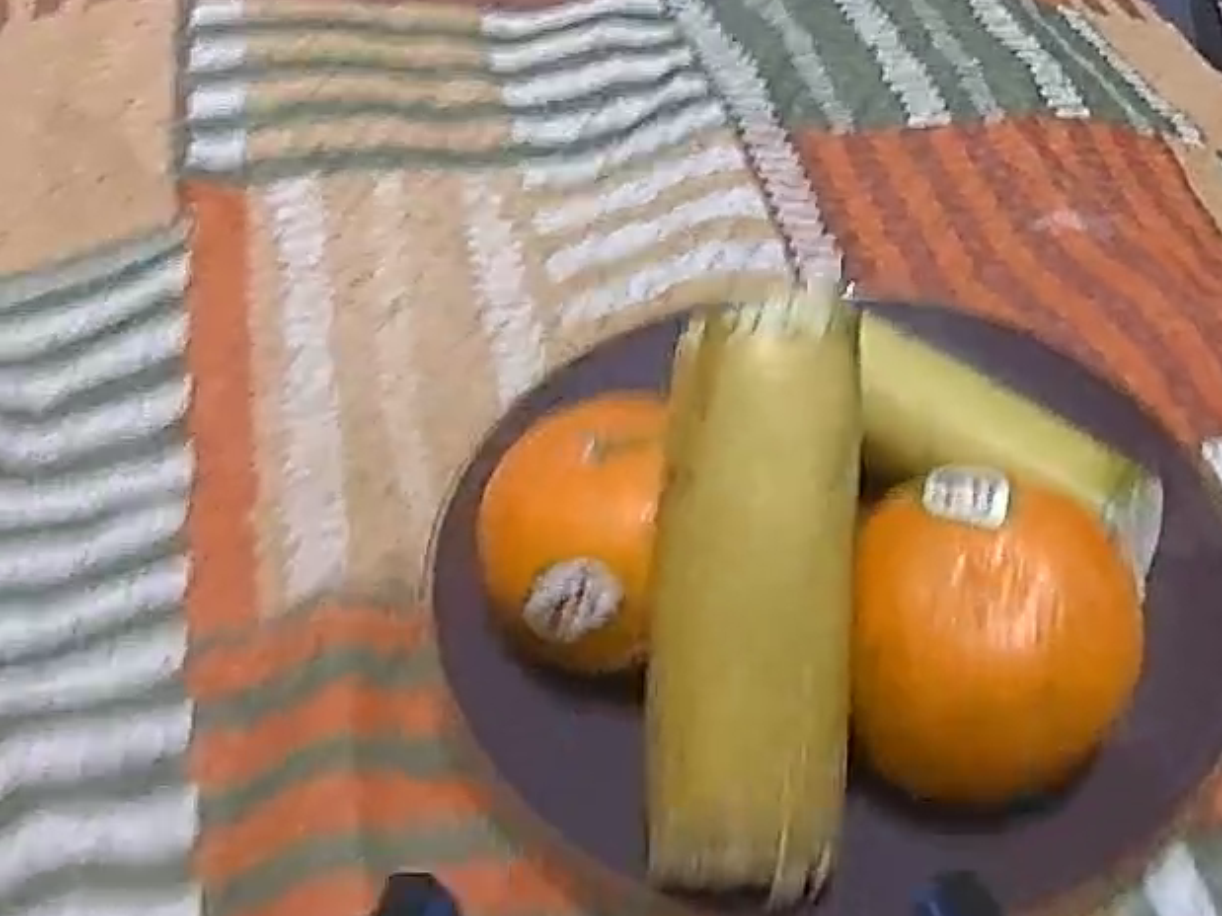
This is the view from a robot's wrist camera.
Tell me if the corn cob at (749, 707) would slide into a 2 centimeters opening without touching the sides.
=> No
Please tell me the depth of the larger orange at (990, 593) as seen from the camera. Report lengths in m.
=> 0.227
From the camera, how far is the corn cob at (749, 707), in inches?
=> 8.5
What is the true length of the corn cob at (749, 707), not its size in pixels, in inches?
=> 4.2
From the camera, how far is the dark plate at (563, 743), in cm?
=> 25.6
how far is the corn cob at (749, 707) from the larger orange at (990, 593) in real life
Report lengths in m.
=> 0.052
